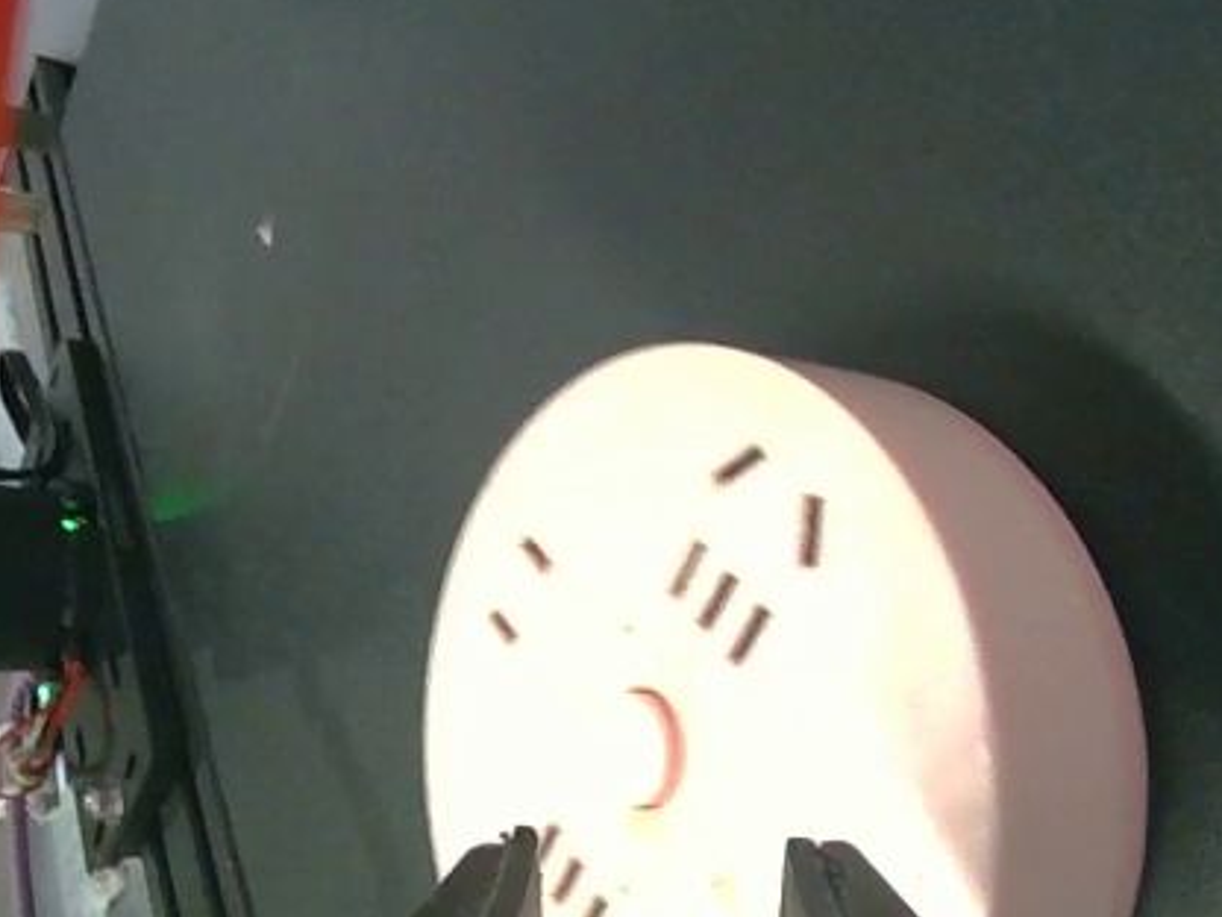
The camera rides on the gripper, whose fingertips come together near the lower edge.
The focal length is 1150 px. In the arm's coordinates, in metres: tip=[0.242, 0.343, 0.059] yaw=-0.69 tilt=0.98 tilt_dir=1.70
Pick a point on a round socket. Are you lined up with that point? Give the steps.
Round socket: at (788, 733)
Spot straight below the gripper: (870, 864)
Offset right in the image ~ -0.010 m
Offset up in the image ~ 0.012 m
Image right, in the arm's axes = (cos(yaw), sin(yaw)) = (cos(-0.69), sin(-0.69)) = (0.771, -0.637)
Image up, in the arm's axes = (-sin(yaw), cos(yaw)) = (0.637, 0.771)
Move = offset right * image right + offset up * image up = -0.010 * (0.771, -0.637) + 0.012 * (0.637, 0.771) = (0.000, 0.016) m
New position = tip + move = (0.242, 0.343) + (0.000, 0.016) = (0.242, 0.359) m
Distance to move = sqrt(0.000**2 + 0.016**2) = 0.016 m
Lined up (within 0.02 m)? 0.016 < 0.02, so yes
